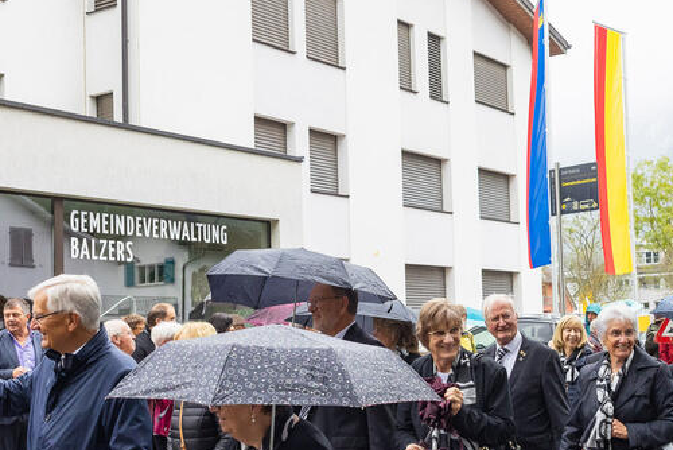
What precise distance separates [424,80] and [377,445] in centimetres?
2039

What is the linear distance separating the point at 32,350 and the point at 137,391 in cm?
698

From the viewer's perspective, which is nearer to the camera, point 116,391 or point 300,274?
point 116,391

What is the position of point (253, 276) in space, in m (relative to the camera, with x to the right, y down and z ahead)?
(-0.58, 0.38, 7.13)

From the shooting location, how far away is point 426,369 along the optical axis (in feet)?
16.6

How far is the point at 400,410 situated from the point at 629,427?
1248 mm

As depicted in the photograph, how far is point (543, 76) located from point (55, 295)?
51.8ft

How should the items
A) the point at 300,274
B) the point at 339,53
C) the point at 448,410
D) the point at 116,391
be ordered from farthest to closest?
the point at 339,53 → the point at 300,274 → the point at 448,410 → the point at 116,391

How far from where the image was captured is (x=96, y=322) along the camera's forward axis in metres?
4.12

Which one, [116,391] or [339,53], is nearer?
[116,391]

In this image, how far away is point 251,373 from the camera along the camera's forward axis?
3.05 m

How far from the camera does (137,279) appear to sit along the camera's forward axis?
1666cm

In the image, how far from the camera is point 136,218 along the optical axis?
16793mm

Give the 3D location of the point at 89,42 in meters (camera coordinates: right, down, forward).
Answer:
(-4.53, -3.37, 19.54)

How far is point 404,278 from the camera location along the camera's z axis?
914 inches

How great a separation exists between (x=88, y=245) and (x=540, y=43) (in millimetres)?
9016

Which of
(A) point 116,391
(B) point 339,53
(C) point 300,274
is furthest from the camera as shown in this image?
(B) point 339,53

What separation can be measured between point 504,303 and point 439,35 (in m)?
20.8

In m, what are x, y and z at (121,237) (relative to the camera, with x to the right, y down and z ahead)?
(-3.43, 0.24, 16.57)

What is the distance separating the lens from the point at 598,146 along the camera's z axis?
19.0 m

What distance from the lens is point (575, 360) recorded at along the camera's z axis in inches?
326

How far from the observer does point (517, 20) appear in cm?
2787
